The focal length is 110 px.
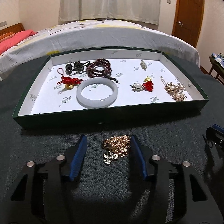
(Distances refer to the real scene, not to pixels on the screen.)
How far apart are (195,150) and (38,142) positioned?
22.8cm

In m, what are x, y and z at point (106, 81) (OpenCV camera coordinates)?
(-0.010, -0.055, 0.187)

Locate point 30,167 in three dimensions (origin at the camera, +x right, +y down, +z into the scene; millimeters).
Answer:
(-59, 41, 52)

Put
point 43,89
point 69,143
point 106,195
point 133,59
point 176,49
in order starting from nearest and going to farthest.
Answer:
1. point 106,195
2. point 69,143
3. point 43,89
4. point 133,59
5. point 176,49

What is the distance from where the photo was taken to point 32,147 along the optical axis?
0.110 m

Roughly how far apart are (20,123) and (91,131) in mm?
108

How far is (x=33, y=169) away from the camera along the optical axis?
0.052m

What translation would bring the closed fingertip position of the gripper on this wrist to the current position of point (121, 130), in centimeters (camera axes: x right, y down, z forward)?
(1.6, -1.0, 0.5)

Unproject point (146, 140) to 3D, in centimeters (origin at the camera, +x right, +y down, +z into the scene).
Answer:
(4.4, 3.6, 12.8)

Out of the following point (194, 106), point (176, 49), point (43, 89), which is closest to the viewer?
point (194, 106)

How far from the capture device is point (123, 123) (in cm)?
14.1

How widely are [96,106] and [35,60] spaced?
1.293ft

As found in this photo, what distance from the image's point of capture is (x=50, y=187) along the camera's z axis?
1.64 inches

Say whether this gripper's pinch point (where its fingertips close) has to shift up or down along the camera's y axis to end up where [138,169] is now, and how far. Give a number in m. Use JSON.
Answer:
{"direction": "down", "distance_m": 0.030}

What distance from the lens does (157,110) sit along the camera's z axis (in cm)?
12.9

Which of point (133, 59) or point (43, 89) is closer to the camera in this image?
point (43, 89)

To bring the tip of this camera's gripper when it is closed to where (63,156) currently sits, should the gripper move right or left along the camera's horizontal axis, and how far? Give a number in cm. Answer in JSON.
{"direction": "left", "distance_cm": 3.5}

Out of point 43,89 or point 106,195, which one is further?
point 43,89

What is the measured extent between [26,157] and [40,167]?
76 millimetres

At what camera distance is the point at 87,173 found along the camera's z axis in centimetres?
10.0

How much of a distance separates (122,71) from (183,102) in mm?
149

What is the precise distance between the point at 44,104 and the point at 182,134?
0.751ft

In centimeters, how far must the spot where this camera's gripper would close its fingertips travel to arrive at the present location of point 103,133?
1.0

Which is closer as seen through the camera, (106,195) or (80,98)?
(106,195)

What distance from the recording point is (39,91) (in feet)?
0.585

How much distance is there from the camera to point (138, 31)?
37.1cm

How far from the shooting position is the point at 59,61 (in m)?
0.241
